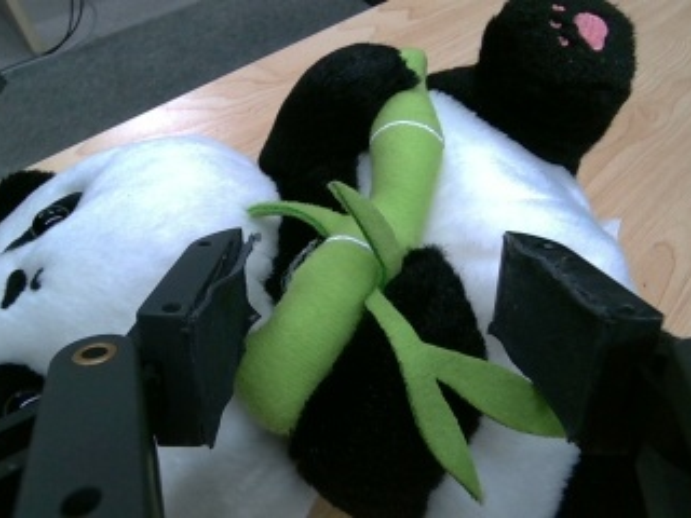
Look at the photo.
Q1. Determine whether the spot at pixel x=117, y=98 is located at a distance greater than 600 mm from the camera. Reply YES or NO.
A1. YES.

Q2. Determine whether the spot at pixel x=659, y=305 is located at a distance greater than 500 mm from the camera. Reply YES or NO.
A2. NO.

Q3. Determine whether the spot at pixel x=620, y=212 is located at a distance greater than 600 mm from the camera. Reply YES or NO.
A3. NO.

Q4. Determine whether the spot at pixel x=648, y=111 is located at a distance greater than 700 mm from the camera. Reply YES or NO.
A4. NO.

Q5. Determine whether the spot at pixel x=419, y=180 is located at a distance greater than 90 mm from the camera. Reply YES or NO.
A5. YES.

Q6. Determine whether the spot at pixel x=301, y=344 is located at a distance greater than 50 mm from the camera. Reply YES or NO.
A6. YES.

